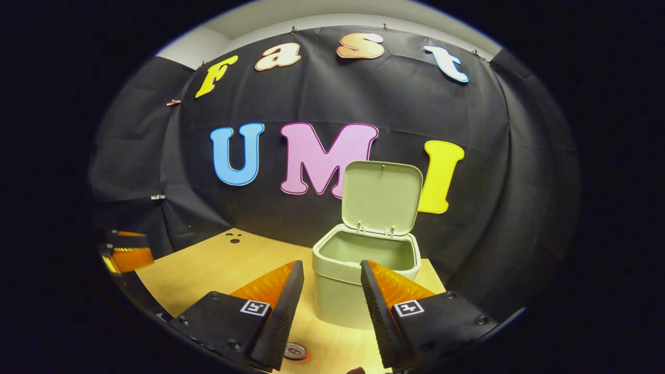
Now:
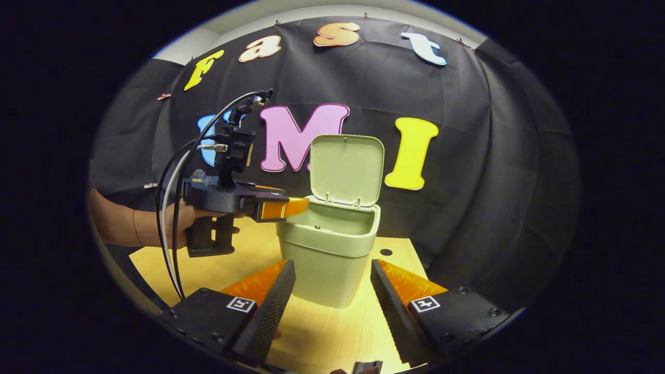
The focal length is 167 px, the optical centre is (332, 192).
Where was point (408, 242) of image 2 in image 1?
[427, 262]
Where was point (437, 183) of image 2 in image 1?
[460, 205]
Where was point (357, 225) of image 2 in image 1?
[388, 253]
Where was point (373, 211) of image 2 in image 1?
[408, 240]
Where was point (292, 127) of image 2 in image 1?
[317, 147]
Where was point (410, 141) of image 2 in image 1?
[438, 165]
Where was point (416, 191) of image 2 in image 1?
[440, 215]
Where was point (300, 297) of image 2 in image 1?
[330, 322]
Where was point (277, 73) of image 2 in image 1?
[299, 85]
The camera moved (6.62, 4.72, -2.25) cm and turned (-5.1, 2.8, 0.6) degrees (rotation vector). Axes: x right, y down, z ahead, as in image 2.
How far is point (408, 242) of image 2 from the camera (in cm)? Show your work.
Match in image 1: (427, 262)
Lens distortion: too large to triangulate
Depth by eye ≈ 68.4 cm
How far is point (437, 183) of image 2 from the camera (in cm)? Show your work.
Match in image 1: (460, 205)
Lens distortion: too large to triangulate
Depth by eye ≈ 56.5 cm
